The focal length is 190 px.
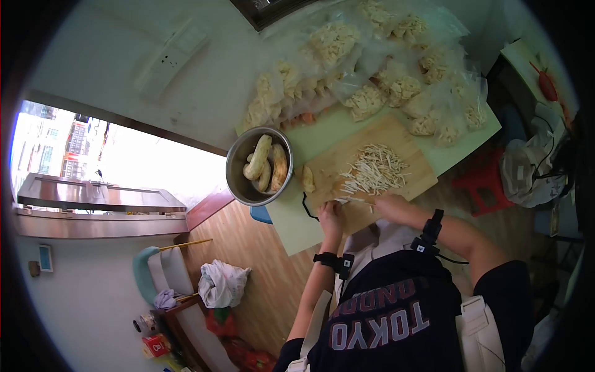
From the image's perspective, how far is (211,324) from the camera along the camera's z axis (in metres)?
1.46

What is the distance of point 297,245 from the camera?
0.63 m

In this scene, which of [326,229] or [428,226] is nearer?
[428,226]

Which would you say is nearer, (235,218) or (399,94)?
(399,94)

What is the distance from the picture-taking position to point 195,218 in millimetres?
1755

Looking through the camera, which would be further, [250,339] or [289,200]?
[250,339]

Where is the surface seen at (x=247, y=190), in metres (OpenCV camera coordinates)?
(-0.203, 0.006, 0.700)

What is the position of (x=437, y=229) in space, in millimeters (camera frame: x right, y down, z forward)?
(273, 82, 309)

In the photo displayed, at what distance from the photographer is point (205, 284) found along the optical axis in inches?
51.17

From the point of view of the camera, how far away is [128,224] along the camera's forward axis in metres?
1.41

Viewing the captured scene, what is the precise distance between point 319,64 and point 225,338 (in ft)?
7.77

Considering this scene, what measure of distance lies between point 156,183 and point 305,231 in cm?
243.0

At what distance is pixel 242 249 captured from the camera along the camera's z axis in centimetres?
149.8

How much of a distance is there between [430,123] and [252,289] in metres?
1.67

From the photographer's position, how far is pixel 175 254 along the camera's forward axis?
4.265 ft

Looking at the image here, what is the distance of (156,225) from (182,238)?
0.34 metres

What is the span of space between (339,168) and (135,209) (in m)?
2.34

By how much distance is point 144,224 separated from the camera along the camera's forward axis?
1.52 m

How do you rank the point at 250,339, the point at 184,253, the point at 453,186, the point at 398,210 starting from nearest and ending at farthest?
the point at 398,210 → the point at 453,186 → the point at 250,339 → the point at 184,253

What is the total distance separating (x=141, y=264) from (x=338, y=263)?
1.63 meters

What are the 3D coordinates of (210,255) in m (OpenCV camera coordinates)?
(-0.886, 0.642, 1.631)

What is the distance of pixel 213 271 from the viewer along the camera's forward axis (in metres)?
1.28

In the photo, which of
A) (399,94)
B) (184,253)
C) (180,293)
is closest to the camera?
(399,94)
